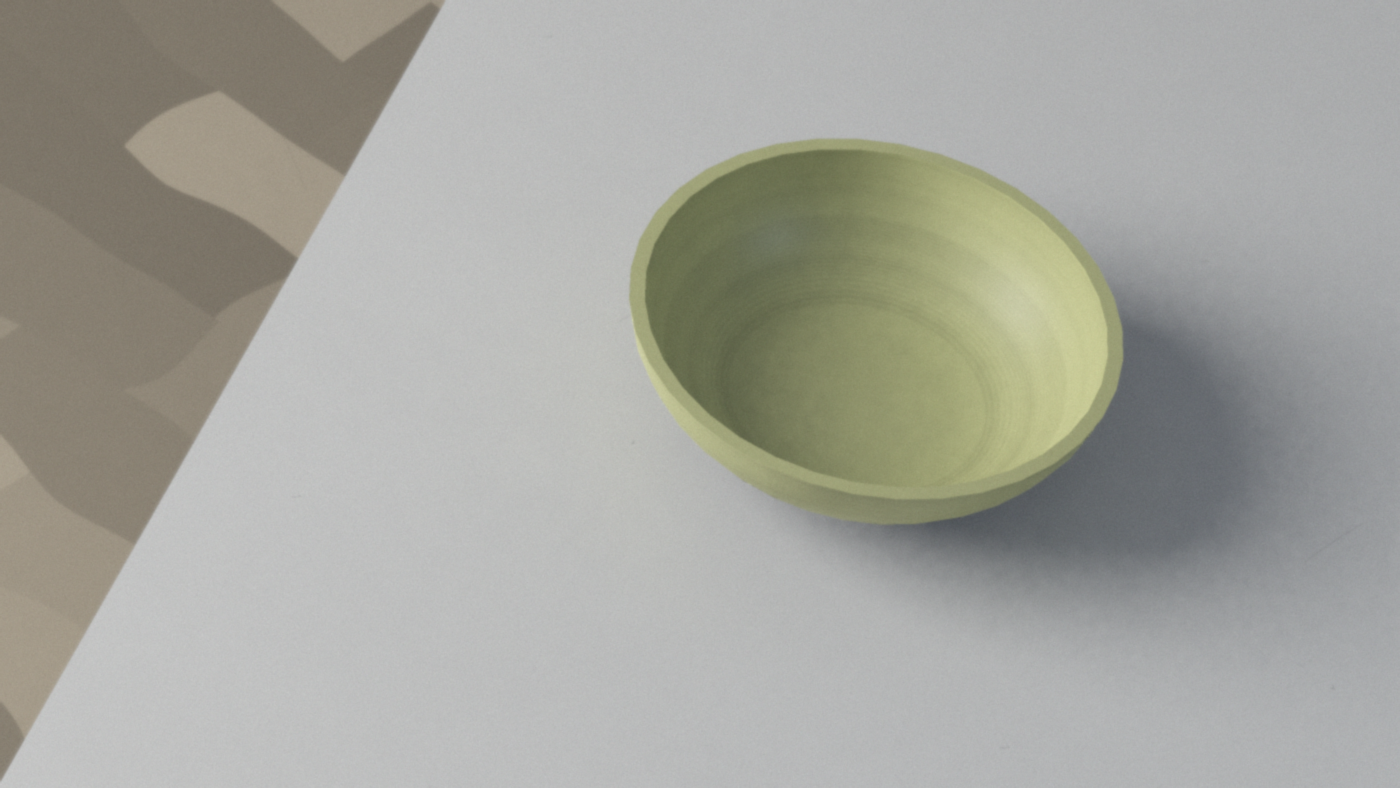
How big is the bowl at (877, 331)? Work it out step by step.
True size ≈ 9.4 cm
Opposite edges: (634, 331), (1121, 331)
Size in pixels = 1121 - 634 = 487 px
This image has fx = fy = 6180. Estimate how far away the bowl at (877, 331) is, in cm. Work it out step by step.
Distance = focal length · true size / size in pixels = 6180 · 9.4 / 487 = 119.3 cm
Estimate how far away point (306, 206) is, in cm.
192.8
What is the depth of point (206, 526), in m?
1.146
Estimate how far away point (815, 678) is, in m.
1.142
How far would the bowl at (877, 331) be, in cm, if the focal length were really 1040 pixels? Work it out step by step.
Distance = focal length · true size / size in pixels = 1040 · 9.4 / 487 = 20.1 cm
